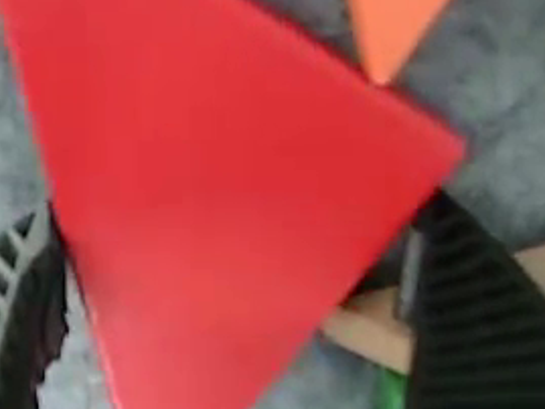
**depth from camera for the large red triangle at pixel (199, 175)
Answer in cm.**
The large red triangle at pixel (199, 175) sits about 11.7 centimetres away.

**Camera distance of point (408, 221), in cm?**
12.6 centimetres, roughly.

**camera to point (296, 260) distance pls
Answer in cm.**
Close to 12.5 centimetres.

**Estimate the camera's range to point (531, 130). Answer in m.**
Roughly 0.130 metres.

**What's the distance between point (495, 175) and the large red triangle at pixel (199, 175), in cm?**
About 4.4 centimetres apart.

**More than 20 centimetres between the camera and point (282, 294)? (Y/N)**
N

